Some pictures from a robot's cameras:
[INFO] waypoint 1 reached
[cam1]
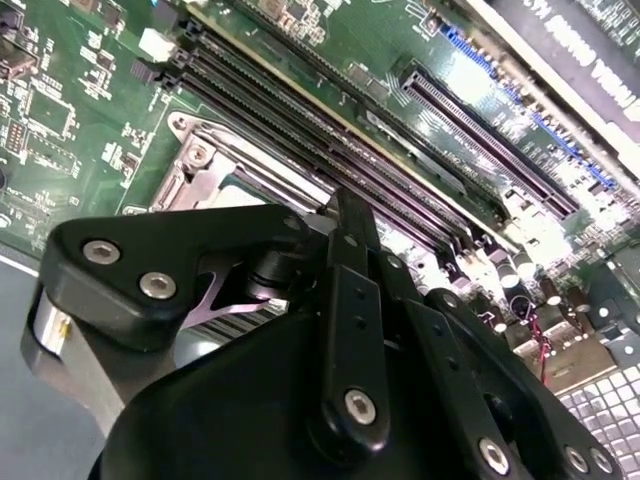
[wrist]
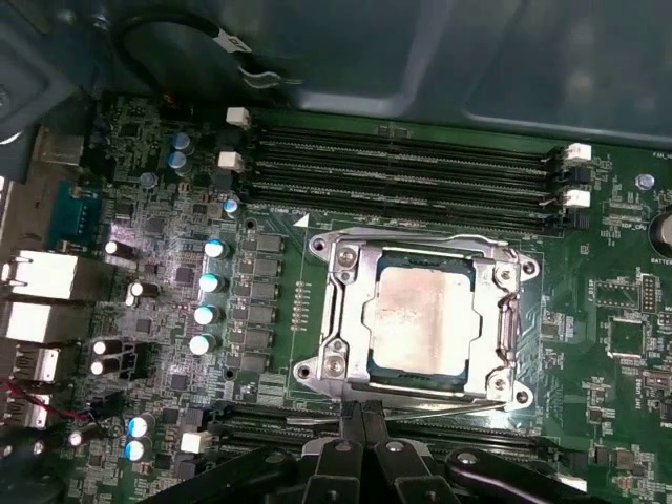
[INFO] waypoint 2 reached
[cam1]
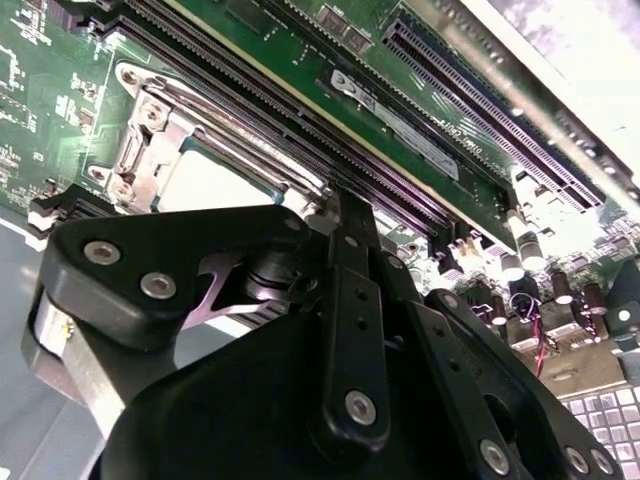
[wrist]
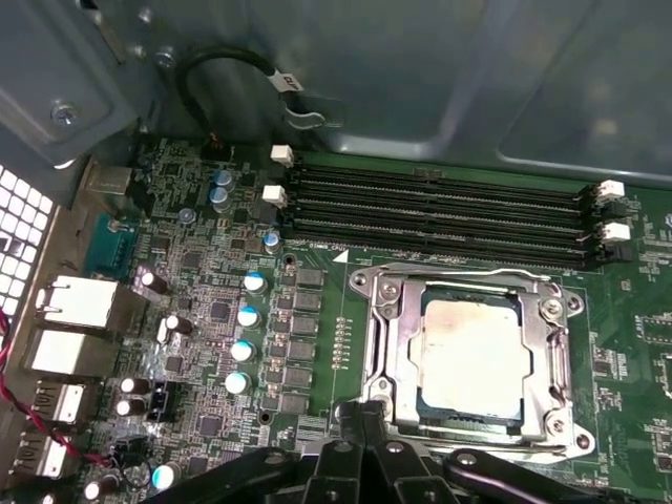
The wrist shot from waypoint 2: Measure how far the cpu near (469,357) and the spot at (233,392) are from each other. Roughly 0.095 m.
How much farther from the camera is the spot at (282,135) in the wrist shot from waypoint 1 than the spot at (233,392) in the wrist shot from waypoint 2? 0.030 m.
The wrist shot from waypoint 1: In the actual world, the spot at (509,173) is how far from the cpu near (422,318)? Roughly 0.078 m.
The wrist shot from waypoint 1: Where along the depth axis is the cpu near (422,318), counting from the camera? Roughly 0.176 m.
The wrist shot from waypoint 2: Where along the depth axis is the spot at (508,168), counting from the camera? Roughly 0.202 m.
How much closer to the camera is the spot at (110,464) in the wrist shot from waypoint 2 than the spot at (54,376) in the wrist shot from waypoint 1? 0.023 m.
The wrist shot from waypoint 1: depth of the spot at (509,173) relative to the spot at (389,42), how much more Roughly 0.041 m.
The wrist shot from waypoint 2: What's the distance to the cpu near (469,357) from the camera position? Roughly 0.167 m.
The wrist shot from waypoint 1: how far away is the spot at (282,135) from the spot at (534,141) Roughly 0.117 m.
